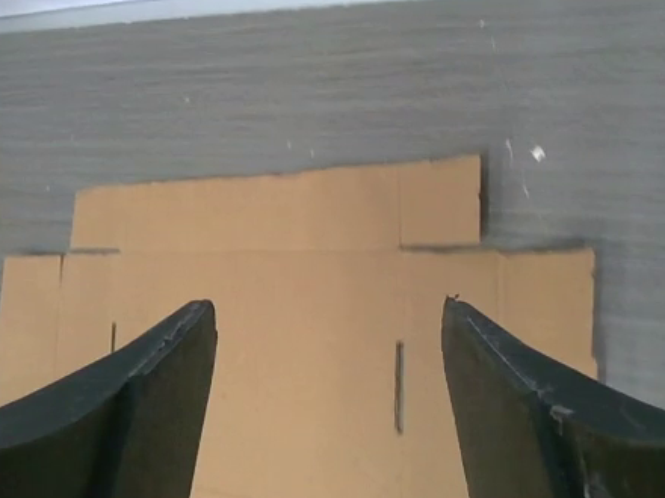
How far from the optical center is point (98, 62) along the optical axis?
1.761 ft

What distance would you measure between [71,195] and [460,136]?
1.167 feet

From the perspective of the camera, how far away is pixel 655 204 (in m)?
0.34

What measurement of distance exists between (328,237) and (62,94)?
31.5 cm

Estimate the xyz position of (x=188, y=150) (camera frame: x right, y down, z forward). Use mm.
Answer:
(-118, -81, 485)

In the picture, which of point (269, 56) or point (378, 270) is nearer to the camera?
point (378, 270)

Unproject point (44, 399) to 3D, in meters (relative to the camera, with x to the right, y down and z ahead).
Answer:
(-0.042, 0.022, 0.087)

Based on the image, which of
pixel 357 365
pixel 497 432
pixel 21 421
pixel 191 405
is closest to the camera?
pixel 21 421

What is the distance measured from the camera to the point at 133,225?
50.3 centimetres

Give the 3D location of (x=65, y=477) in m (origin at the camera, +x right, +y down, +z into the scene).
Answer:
(-0.031, 0.027, 0.069)

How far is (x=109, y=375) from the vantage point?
0.10 meters

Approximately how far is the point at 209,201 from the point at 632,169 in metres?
0.30

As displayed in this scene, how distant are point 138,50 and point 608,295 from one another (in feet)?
1.39

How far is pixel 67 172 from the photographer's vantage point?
54.2 centimetres

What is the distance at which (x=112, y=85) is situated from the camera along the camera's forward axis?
0.53 meters

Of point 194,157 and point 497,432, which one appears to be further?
point 194,157

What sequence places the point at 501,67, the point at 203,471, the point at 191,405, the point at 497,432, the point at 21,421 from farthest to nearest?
the point at 203,471
the point at 501,67
the point at 191,405
the point at 497,432
the point at 21,421

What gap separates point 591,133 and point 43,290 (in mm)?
475

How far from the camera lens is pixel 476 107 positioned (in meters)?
0.39

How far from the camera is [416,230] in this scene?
15.60 inches

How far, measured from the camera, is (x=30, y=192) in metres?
0.56

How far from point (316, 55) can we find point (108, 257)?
24.8 cm

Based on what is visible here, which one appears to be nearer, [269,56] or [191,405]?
[191,405]
